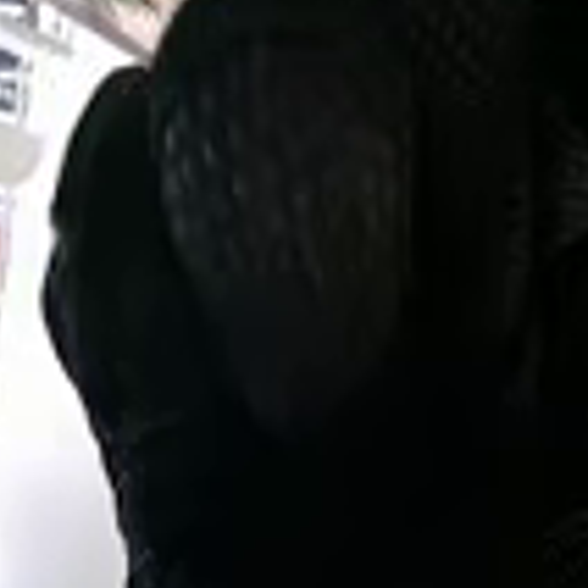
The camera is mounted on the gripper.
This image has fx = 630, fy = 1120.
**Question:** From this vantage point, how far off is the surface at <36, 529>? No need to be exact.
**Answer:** 3.4 meters

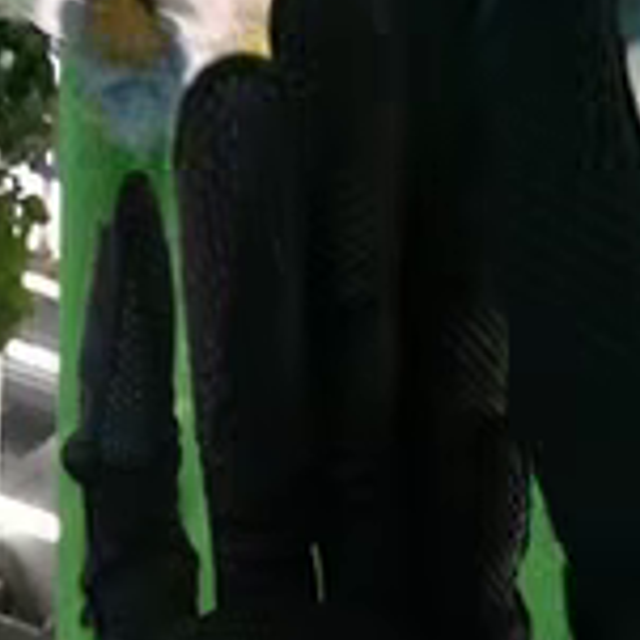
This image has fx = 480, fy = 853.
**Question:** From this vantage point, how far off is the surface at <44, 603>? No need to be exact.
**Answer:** 3.4 meters

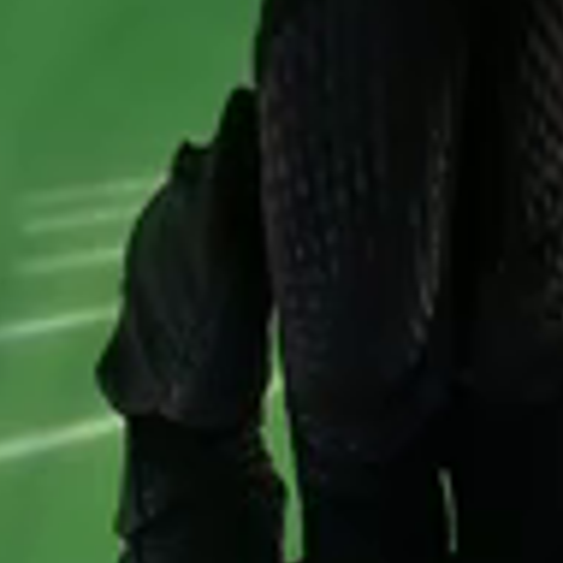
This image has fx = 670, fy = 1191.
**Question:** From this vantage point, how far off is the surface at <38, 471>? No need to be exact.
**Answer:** 1.3 meters

